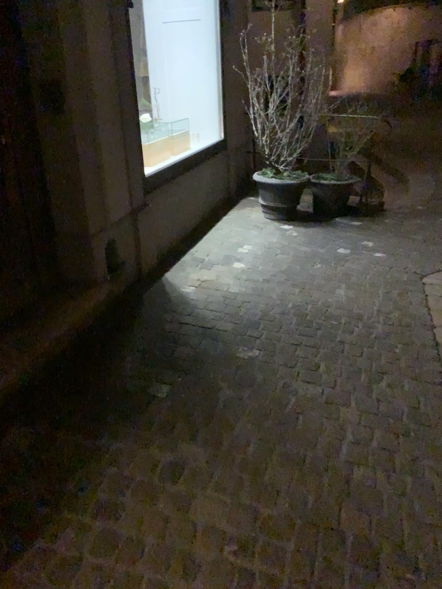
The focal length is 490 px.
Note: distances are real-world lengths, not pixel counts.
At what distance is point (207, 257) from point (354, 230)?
164 cm

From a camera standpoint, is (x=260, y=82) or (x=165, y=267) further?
(x=260, y=82)

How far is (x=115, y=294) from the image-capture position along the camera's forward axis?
10.0 ft

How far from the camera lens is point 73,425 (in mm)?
1987

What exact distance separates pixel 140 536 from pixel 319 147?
4118 mm

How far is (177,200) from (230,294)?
1.22 metres

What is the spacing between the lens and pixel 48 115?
255cm

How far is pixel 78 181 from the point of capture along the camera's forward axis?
267 cm

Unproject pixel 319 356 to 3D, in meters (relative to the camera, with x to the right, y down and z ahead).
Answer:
(0.51, 0.35, 2.50)

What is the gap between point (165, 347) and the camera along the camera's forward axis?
8.35 ft

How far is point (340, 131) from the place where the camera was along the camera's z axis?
183 inches

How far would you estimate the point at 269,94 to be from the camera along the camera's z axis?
14.9 feet

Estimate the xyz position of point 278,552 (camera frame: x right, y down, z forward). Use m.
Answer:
(0.18, 0.80, 1.48)

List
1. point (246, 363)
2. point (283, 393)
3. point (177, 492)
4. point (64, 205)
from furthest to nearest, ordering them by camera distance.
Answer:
point (64, 205) > point (246, 363) > point (283, 393) > point (177, 492)

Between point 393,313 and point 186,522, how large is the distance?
6.39 feet

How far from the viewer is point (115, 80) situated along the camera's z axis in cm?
288

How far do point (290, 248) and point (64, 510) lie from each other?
2931mm

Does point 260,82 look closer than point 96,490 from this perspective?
No

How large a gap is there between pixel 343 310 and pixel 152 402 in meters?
1.41

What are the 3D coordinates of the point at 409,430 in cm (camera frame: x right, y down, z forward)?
(78, 59, 201)

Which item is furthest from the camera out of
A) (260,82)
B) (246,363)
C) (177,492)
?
(260,82)

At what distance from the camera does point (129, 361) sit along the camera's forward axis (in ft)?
7.95

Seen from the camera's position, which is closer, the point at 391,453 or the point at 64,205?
the point at 391,453
